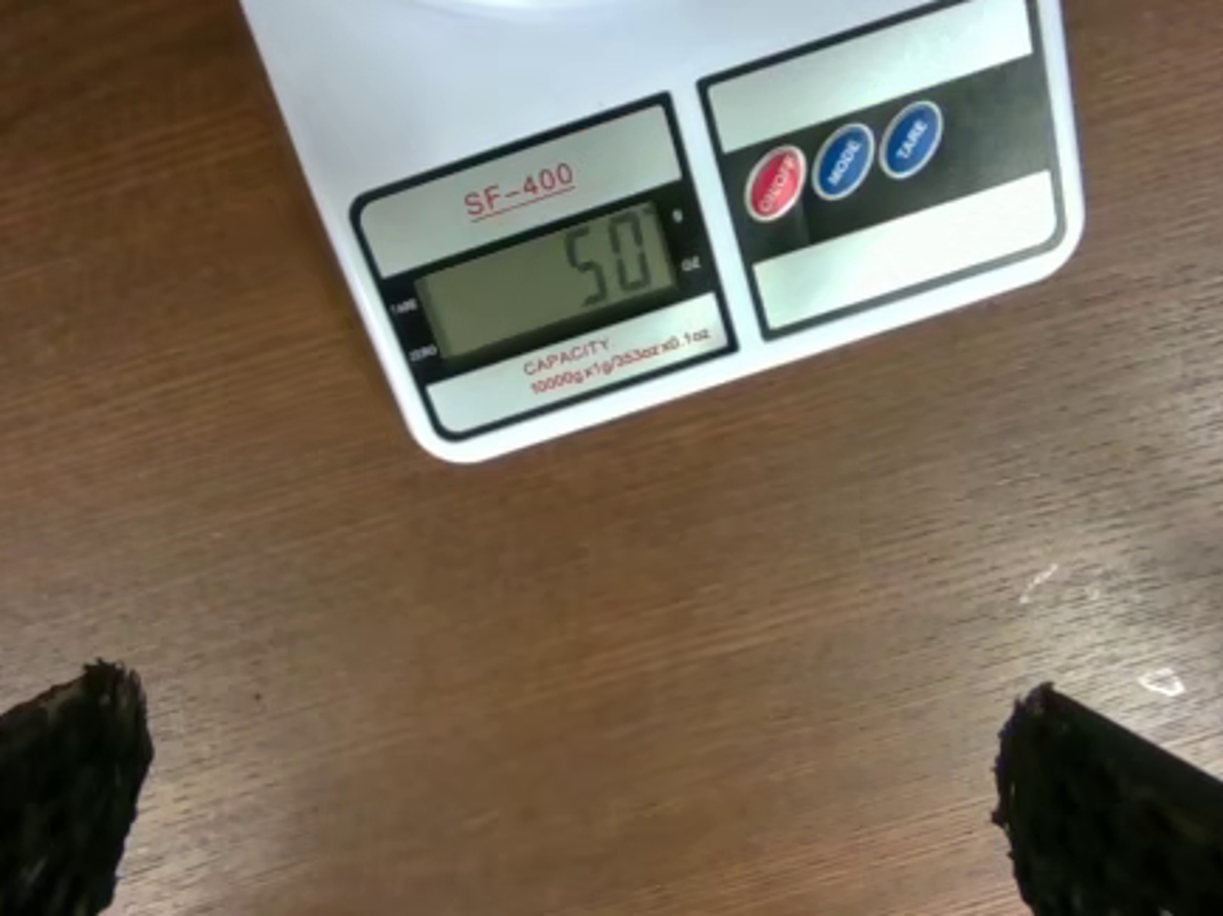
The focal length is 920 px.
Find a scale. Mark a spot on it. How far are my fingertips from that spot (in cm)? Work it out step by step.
Where the fingertips would meet: at (581, 733), depth ≈ 9.5 cm
Scale: at (686, 136), depth ≈ 18.3 cm
Forward = object depth − fingertip depth = 18.3 − 9.5 = 8.8 cm
Right of the fingertips ≈ 2.0 cm
Down from the fingertips ≈ -8.8 cm
Straight-line distance = √(forward² + right² + down²) = √(8.8² + 2.0² + (-8.8)²) = 12.6 cm
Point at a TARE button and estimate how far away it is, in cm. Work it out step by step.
Position in the image: (773, 184)
Edge pixels: (759, 217), (794, 147)
Apparent size = √((794 − 759)² + (217 − 147)²) = 78 px
True size ≈ 1.6 cm
Distance from the camera = focal length × true size / apparent size = 920 × 1.6 / 78 = 18.9 cm
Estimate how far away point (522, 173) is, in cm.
18.3
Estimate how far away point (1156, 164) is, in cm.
20.7
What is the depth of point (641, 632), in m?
0.228
